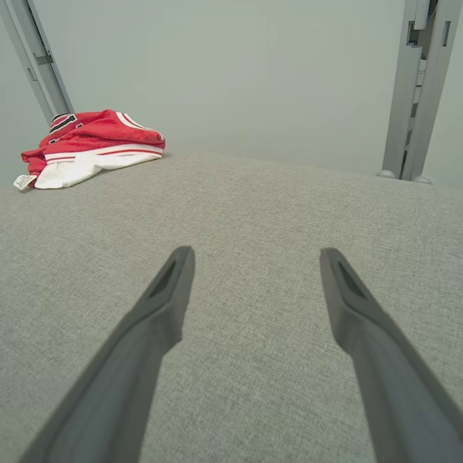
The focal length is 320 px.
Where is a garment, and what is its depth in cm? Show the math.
Location: (95, 142)
Opposite edges: (25, 162), (143, 126)
Size in pixels = √((143 - 25)² + (162 - 126)²) = 123 px
Physical size ≈ 18.0 cm
Distance = focal length · physical size / size in pixels = 320 · 18.0 / 123 = 46.8 cm
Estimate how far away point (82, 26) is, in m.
0.833
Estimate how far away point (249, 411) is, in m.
0.167
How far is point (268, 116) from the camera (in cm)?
71.3
